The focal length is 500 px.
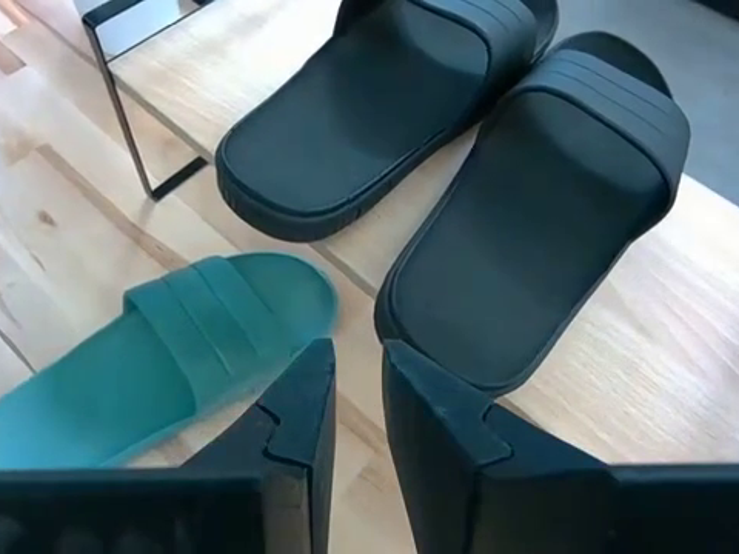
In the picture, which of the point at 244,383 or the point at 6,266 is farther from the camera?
the point at 6,266

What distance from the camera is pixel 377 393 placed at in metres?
0.382

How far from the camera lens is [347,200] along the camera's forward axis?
0.799 ft

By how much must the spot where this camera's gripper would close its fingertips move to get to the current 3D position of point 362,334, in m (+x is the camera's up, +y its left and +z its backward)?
(-0.028, 0.007, -0.292)

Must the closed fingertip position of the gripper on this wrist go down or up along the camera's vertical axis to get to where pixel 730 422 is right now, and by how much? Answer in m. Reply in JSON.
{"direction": "down", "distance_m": 0.052}

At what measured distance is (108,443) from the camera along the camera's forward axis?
309mm

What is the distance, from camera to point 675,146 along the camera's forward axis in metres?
0.254

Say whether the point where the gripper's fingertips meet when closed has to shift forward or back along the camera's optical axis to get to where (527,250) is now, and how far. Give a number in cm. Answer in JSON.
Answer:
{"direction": "forward", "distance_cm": 14.3}

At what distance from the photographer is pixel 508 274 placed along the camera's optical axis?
0.244 metres

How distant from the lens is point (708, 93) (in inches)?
78.04

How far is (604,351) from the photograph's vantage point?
0.263 m

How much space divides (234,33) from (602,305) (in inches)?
10.96

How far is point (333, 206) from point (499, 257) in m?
0.084

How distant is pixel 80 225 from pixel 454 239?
325 millimetres

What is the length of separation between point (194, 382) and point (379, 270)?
14.6 cm

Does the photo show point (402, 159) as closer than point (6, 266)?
Yes

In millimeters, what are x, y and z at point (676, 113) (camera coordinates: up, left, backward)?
(85, -159, -273)

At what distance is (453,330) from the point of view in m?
0.221

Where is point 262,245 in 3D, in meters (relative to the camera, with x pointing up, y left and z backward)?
(0.027, 0.091, -0.421)

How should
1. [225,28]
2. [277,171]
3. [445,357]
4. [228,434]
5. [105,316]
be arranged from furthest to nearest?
[105,316] > [225,28] > [277,171] > [445,357] > [228,434]

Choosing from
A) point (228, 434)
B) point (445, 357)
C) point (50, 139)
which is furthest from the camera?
point (50, 139)

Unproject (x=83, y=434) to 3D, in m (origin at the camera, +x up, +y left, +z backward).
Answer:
(-0.103, 0.186, -0.309)

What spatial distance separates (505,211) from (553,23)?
0.156m

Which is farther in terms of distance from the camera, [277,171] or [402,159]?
[402,159]

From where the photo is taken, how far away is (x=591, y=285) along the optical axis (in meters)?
0.249

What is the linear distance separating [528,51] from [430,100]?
0.065 meters

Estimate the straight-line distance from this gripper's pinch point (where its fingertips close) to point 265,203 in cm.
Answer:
14.0
